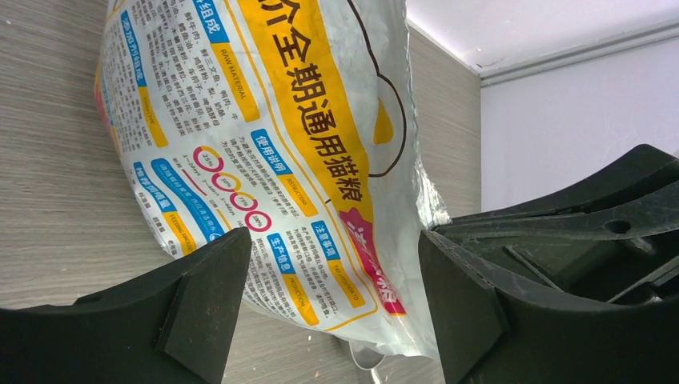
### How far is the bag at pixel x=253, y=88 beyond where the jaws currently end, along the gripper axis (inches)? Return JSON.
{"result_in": 2.8}

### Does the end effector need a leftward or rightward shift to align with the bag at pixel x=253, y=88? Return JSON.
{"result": "left"}

